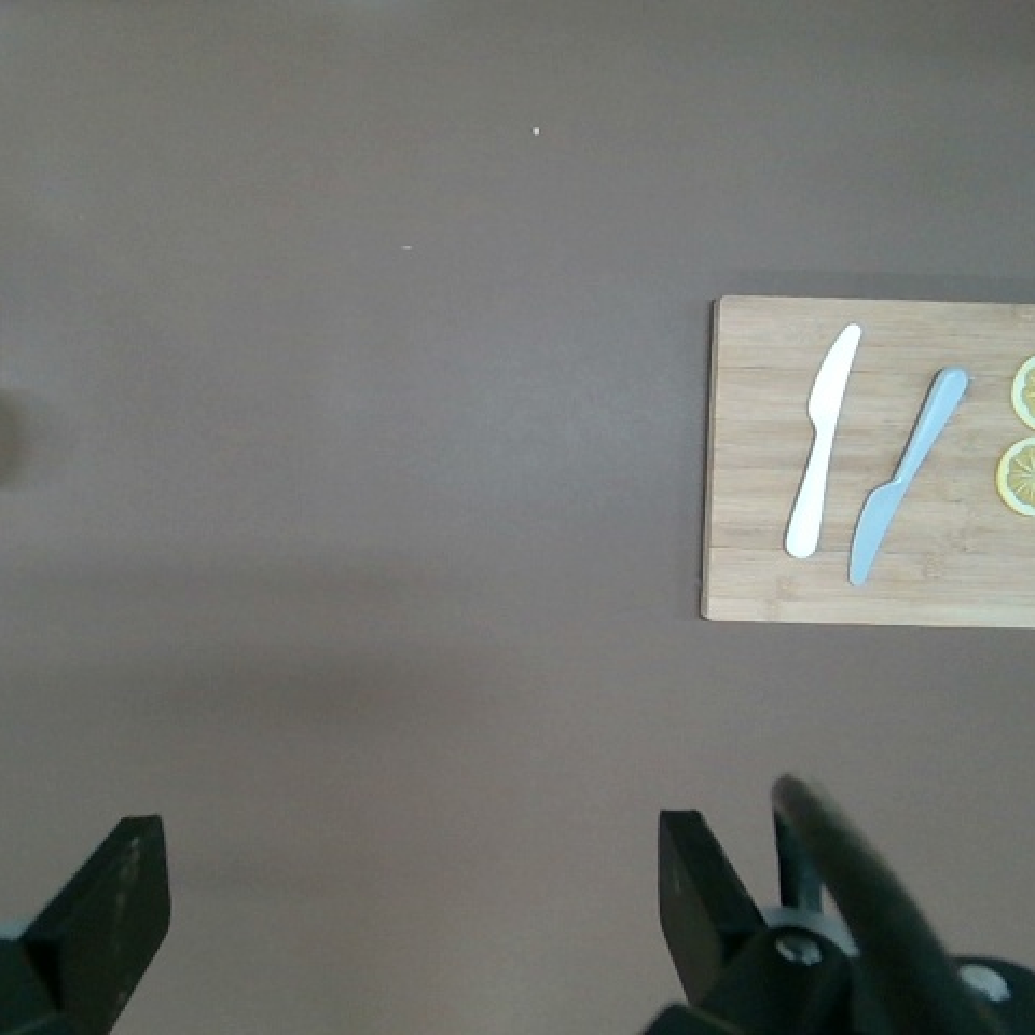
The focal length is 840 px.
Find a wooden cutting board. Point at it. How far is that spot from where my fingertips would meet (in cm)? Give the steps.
Where the fingertips would meet: at (411, 824), depth ≈ 16.4 cm
Wooden cutting board: at (962, 561), depth ≈ 62.1 cm
Ahead = object depth - fingertip depth = 62.1 - 16.4 = 45.7 cm
Right of the fingertips ≈ 38.3 cm
Down from the fingertips ≈ -2.9 cm
Total distance = √(ahead² + right² + down²) = √(45.7² + 38.3² + (-2.9)²) = 59.7 cm
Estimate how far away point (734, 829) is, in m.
0.647
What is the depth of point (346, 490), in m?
0.629
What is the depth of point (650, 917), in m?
0.652
